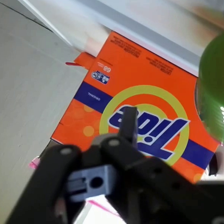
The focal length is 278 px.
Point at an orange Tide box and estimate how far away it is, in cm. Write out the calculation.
Pixel: (134, 72)
Endpoints: (80, 84), (211, 155)
Size in pixels = sqrt((211 - 80)**2 + (155 - 84)**2) = 149 px
Real size ~ 22.0 cm
Distance = focal length * real size / size in pixels = 278 * 22.0 / 149 = 41.0 cm
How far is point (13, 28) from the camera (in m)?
1.350
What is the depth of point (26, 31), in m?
1.356
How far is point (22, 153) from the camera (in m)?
1.344
